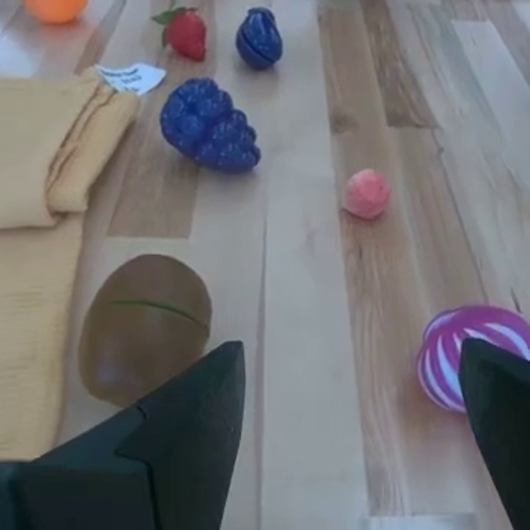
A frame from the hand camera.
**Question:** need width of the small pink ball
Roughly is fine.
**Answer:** 1 inch

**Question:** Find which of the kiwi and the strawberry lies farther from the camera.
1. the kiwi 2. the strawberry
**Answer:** 2.

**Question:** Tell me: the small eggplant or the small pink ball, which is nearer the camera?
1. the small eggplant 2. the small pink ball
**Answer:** 2.

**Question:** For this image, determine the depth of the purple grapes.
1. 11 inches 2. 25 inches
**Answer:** 1.

